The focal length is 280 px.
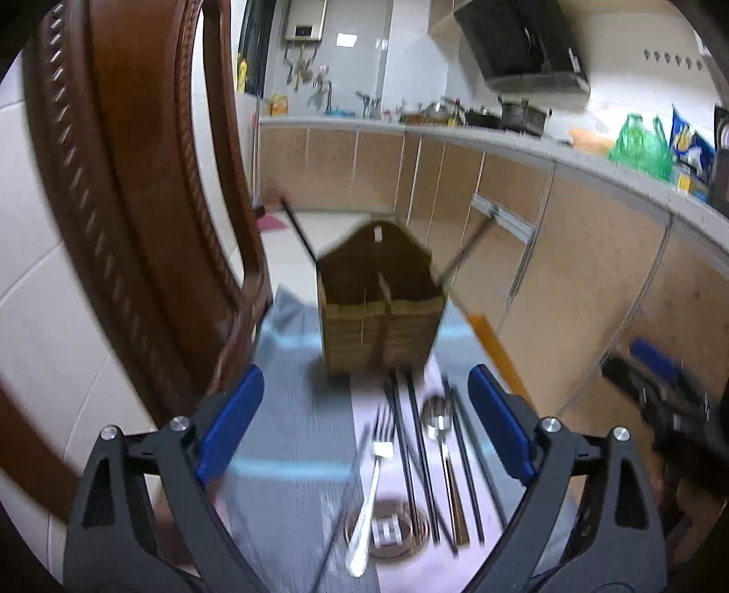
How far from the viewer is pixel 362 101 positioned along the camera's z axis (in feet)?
6.77

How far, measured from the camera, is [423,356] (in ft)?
1.11

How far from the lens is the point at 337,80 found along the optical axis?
1971 mm

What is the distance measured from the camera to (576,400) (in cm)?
51.7

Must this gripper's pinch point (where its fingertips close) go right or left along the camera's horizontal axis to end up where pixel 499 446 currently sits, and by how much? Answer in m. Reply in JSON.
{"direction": "right", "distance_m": 0.045}

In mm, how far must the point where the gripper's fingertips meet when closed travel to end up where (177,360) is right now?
157

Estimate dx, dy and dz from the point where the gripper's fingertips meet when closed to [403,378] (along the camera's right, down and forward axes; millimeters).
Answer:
(51, 84, 228)

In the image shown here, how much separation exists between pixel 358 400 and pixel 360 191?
203.4 cm

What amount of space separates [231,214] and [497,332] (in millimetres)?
904

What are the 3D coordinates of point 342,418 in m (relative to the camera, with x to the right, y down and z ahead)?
(-0.027, 0.152, 0.307)

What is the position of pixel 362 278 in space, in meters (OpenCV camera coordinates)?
(-0.002, -0.013, 0.322)

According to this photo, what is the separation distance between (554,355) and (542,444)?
0.74m

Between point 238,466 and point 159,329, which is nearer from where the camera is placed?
point 159,329

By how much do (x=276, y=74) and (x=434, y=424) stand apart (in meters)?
2.75

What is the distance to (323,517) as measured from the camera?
20.1cm

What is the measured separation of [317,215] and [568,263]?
6.190 feet

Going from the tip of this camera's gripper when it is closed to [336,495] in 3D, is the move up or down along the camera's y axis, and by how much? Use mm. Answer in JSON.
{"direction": "down", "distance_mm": 171}

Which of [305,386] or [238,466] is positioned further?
[305,386]

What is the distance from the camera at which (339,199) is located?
216.1 cm

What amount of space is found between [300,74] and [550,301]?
2.55m

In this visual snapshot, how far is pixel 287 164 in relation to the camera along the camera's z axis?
1942 millimetres

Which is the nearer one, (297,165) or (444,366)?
(444,366)

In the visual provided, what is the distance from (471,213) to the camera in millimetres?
1068

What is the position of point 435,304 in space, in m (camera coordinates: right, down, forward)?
(0.077, 0.017, 0.296)

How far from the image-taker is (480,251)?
3.313 feet

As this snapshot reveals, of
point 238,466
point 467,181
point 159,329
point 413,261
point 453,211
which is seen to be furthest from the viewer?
point 453,211

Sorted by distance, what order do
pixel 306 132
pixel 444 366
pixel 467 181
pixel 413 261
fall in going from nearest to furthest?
pixel 413 261 → pixel 444 366 → pixel 467 181 → pixel 306 132
